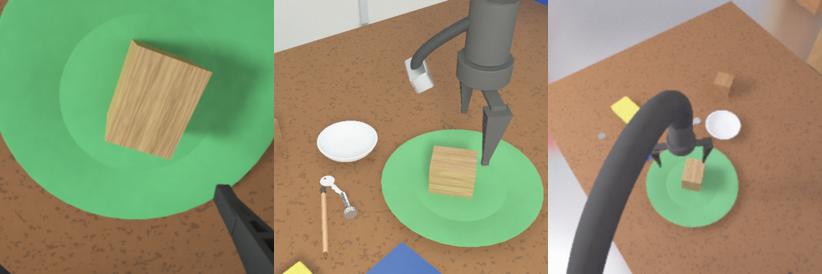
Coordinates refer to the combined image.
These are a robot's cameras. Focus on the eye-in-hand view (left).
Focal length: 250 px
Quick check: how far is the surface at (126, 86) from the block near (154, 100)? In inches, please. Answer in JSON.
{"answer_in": 0.8}
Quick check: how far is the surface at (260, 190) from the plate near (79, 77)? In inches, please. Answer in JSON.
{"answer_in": 9.3}
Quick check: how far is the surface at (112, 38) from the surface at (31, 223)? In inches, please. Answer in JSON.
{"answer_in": 9.0}
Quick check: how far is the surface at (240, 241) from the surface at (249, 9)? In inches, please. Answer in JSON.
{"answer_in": 7.0}
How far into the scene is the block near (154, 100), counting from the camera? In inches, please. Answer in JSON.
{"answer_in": 6.7}
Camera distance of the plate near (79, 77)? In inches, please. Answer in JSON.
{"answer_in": 8.4}
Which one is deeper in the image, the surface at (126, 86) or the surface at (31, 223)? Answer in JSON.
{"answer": "surface at (31, 223)"}
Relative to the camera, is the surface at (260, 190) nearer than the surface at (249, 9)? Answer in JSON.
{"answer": false}
